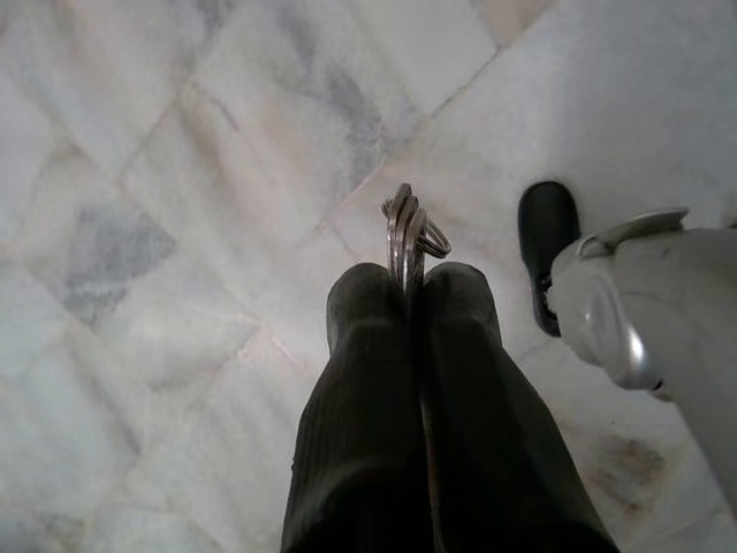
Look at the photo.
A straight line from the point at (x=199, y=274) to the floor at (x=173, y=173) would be 0.156 metres long.
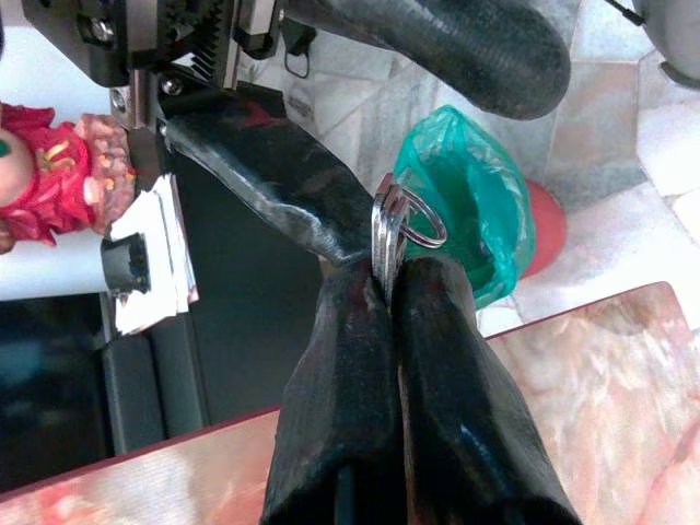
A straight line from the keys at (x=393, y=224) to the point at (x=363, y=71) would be 1.193 metres long.
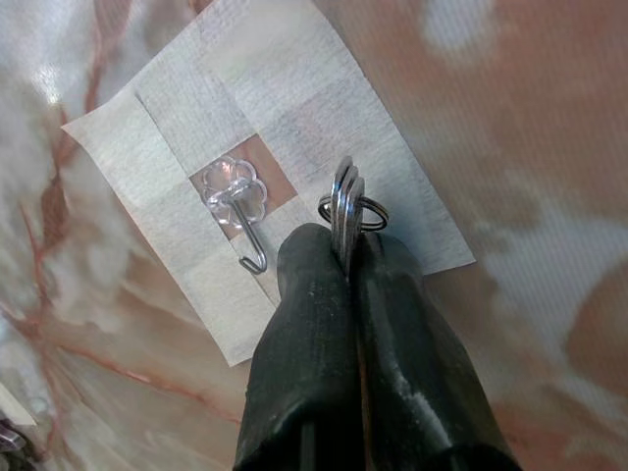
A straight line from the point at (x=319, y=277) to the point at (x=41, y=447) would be 0.312 metres long.
